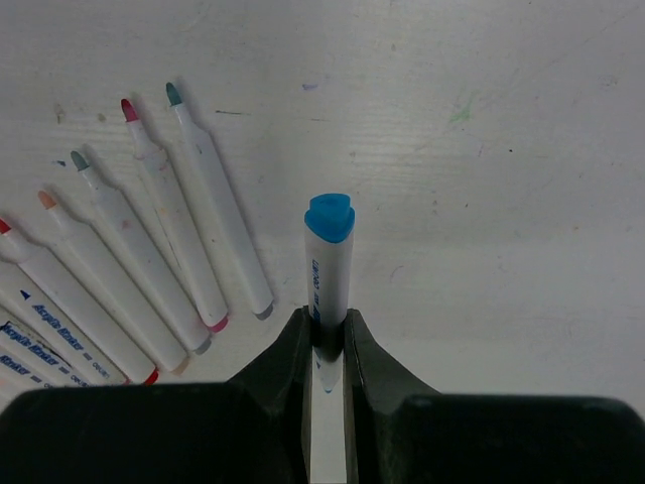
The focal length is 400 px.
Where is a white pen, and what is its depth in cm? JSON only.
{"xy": [200, 150], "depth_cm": 15.7}
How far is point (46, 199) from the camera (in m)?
0.162
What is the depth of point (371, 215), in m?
0.181
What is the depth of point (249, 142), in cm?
15.9
